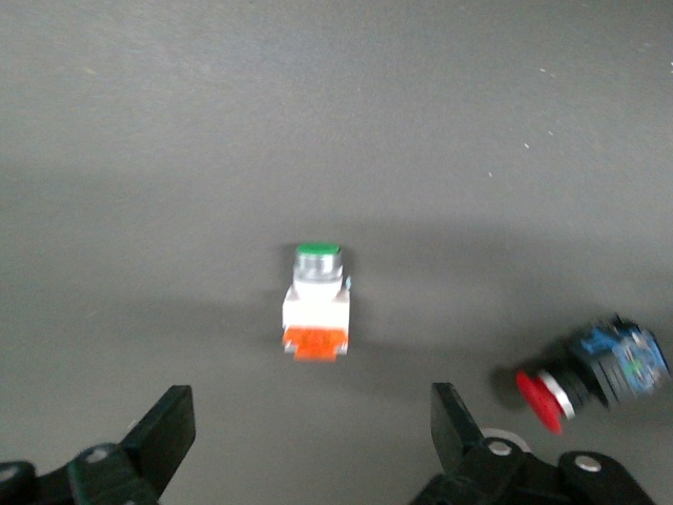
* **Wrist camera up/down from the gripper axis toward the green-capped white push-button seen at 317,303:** up
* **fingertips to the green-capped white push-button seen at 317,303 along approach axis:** 6.3cm
